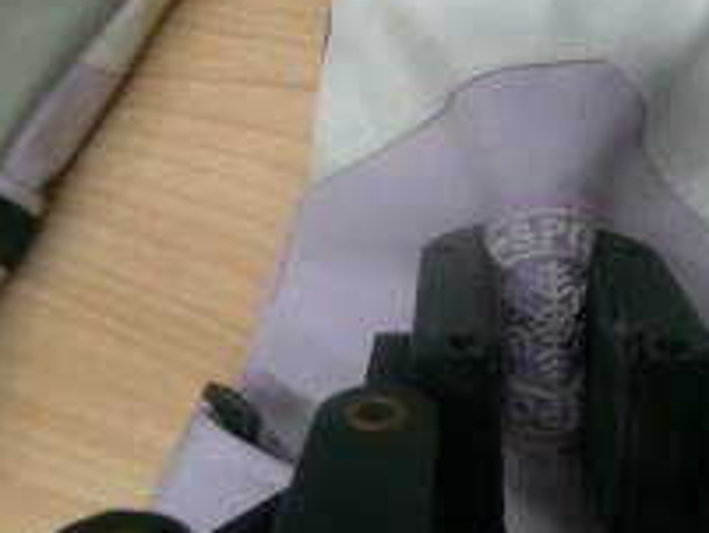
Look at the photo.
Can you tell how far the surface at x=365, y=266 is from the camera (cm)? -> About 13.4 centimeters.
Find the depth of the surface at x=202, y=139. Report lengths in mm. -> About 216 millimeters.
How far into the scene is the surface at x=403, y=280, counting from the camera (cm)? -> About 13.0 centimeters.
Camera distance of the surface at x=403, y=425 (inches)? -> About 2.7 inches.
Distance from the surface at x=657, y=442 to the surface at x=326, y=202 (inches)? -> About 3.2 inches.
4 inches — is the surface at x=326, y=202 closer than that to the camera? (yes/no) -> No.
